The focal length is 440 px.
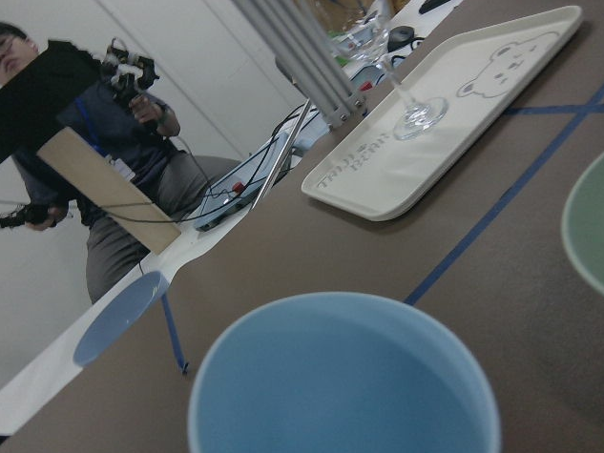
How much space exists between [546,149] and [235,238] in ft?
1.357

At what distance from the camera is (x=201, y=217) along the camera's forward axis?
1.119 metres

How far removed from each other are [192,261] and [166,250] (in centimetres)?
57.3

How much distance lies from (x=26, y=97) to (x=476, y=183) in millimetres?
1067

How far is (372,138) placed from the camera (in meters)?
0.571

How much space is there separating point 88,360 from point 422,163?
60.0cm

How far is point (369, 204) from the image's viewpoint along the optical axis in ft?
1.482

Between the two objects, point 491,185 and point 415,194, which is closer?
point 491,185

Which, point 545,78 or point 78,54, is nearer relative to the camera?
point 545,78

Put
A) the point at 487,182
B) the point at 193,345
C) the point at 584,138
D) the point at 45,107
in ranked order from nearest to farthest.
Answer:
the point at 584,138, the point at 487,182, the point at 193,345, the point at 45,107

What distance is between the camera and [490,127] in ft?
1.358

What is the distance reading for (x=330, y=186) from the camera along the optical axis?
547mm

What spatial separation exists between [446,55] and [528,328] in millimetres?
474

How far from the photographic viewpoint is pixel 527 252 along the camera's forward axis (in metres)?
0.283

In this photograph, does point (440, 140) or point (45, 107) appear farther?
point (45, 107)

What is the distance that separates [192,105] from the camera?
2.428 m

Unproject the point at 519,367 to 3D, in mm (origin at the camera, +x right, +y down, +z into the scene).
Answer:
(113, 74, 230)

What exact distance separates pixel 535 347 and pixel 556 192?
123 millimetres

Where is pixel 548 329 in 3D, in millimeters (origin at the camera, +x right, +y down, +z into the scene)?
(131, 55, 236)

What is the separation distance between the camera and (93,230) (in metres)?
1.507

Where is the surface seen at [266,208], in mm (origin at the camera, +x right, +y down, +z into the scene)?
(-51, -26, 643)

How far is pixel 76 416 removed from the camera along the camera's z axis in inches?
21.35

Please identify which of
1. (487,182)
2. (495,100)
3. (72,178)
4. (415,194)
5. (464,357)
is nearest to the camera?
(464,357)
